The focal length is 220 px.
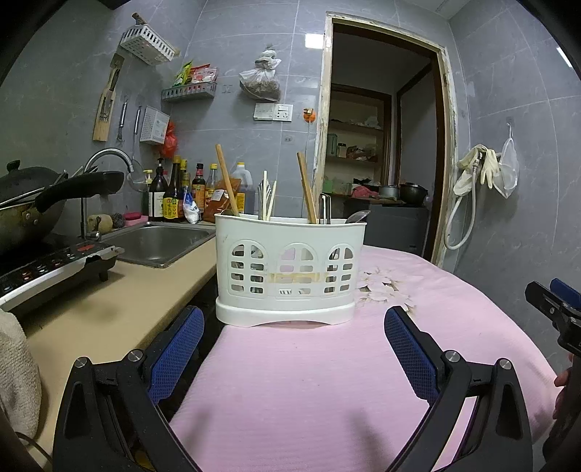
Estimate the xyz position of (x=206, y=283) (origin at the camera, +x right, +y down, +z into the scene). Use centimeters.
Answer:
(-15.1, 6.8, 37.1)

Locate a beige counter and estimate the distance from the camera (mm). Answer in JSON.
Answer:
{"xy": [120, 301], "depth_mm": 232}

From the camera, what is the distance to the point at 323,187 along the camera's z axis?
2046 millimetres

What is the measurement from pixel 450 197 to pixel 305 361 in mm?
1142

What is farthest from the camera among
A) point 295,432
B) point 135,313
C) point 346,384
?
point 135,313

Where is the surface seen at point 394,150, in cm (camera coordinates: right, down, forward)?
(103.0, -95.4, 192.2)

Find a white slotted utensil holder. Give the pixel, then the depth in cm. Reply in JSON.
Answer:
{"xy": [289, 271], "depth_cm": 24.0}

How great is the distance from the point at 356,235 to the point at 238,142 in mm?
848

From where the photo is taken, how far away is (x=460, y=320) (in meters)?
0.268

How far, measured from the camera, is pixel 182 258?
1.397ft

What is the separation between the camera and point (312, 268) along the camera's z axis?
245 mm

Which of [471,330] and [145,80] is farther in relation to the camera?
[145,80]

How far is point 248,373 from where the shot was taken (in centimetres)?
17.1

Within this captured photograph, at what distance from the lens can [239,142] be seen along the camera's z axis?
90.3cm

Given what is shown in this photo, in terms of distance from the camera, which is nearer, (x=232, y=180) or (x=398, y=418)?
(x=398, y=418)

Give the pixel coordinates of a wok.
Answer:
[29, 211]

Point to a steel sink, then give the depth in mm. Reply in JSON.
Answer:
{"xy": [160, 241], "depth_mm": 730}

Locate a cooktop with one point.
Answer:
[47, 272]

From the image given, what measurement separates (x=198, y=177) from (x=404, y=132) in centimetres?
184.9

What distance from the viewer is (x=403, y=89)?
1.561m

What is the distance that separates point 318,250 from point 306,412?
0.533 feet

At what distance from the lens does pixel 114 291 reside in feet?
0.827

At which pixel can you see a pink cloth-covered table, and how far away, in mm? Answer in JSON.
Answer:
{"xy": [327, 381], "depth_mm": 167}
